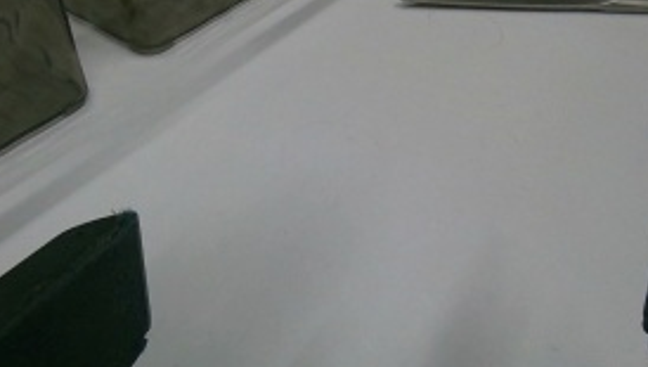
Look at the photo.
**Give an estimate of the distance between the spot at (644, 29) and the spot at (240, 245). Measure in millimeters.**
About 255 millimeters.

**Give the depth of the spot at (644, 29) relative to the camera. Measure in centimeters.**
About 27.5 centimeters.

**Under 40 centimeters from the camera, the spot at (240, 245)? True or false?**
True.

